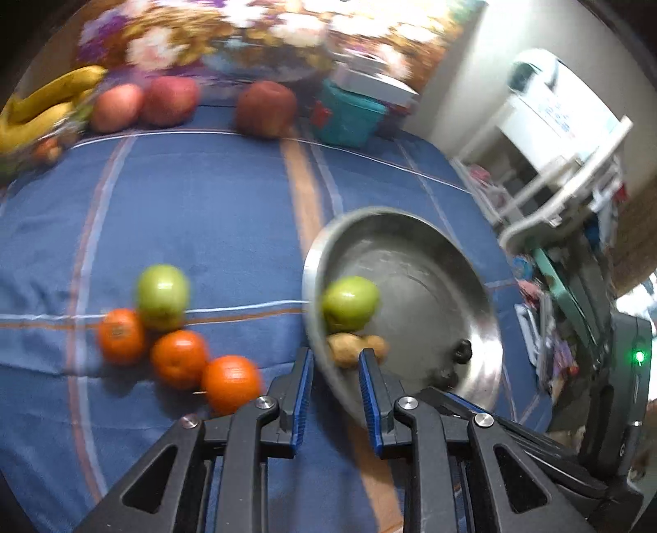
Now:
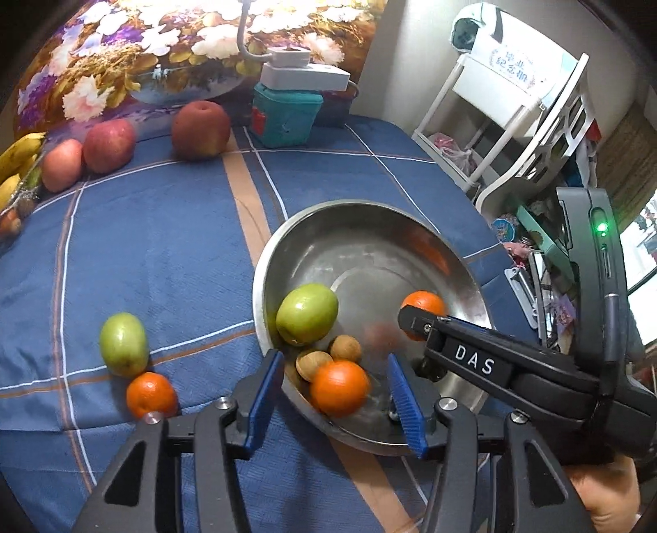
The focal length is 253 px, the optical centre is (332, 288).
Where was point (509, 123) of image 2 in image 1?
[545, 169]
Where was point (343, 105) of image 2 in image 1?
[397, 119]
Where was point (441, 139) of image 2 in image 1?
[478, 171]
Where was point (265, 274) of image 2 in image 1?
[319, 260]
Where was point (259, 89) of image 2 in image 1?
[327, 85]
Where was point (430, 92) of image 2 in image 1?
[476, 125]
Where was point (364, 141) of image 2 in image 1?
[410, 158]
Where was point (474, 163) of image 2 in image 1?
[503, 199]
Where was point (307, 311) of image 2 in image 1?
[353, 300]
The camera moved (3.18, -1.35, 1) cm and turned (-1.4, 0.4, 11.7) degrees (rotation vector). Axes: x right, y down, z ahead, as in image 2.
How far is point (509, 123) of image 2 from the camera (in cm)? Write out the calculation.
In image 1: (545, 169)
Lens distortion: too large to triangulate
Depth ≈ 33.3 cm
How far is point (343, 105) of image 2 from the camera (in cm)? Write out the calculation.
In image 1: (397, 119)
Lens distortion: too large to triangulate
Depth ≈ 35.6 cm
